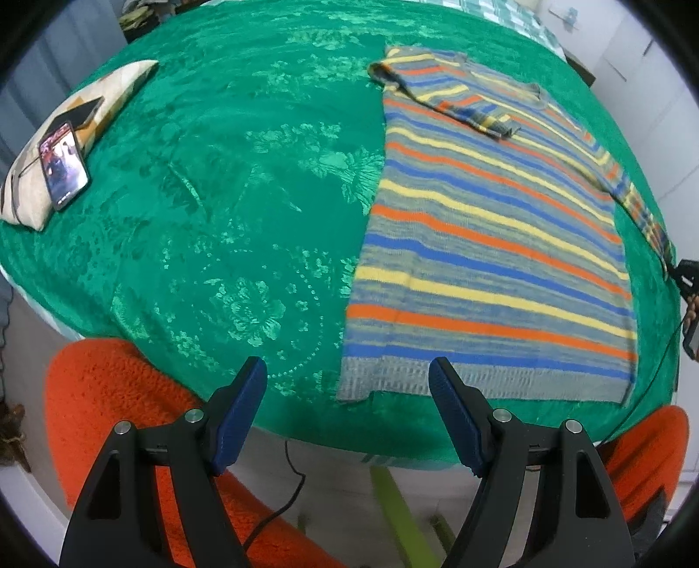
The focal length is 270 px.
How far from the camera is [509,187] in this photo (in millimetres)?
225

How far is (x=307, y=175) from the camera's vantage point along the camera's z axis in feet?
0.711

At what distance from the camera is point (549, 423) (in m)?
0.170

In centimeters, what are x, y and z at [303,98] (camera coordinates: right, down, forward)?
(-4.7, -22.0, 24.9)

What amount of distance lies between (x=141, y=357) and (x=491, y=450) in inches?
9.34

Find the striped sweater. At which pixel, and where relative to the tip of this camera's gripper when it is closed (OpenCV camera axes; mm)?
(493, 244), offset (129, -75, 76)

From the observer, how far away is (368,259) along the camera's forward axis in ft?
0.642

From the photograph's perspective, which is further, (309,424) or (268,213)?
(268,213)

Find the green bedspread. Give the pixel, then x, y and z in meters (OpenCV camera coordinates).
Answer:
(227, 184), at (-0.105, -0.096, 0.213)

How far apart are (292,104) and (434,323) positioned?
26.9 centimetres

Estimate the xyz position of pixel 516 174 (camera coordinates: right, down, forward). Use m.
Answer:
(0.187, -0.128, 0.231)

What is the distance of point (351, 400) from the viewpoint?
172 mm

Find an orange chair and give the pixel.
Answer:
(130,414)

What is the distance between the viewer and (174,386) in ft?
0.555

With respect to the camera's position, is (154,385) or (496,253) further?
(496,253)

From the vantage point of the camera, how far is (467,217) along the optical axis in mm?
211

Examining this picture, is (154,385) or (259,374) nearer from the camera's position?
(259,374)

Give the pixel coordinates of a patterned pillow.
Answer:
(83, 127)

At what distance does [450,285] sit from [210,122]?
30.1cm

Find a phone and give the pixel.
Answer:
(63, 164)

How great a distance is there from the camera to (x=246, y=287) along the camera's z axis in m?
0.188

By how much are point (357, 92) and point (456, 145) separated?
0.132 meters
